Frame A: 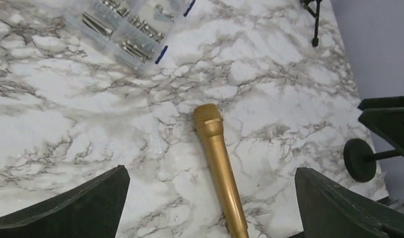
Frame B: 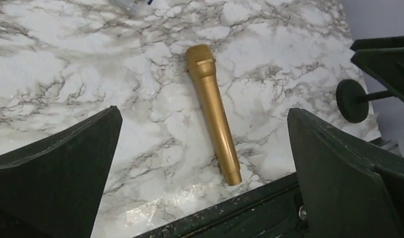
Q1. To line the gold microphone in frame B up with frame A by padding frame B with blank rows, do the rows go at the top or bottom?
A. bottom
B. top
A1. B. top

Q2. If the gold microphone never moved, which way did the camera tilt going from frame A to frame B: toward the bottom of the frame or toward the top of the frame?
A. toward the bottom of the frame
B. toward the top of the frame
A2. A. toward the bottom of the frame

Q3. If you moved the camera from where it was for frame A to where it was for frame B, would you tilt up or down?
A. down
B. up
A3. A. down

